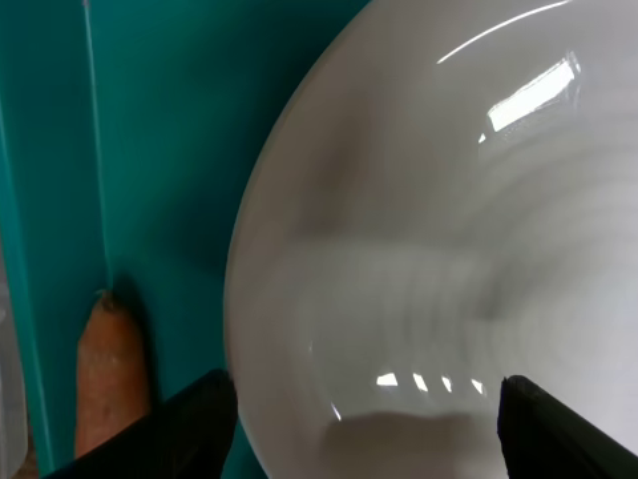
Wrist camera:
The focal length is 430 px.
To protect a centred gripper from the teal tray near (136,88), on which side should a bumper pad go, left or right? left
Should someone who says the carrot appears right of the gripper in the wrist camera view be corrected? yes
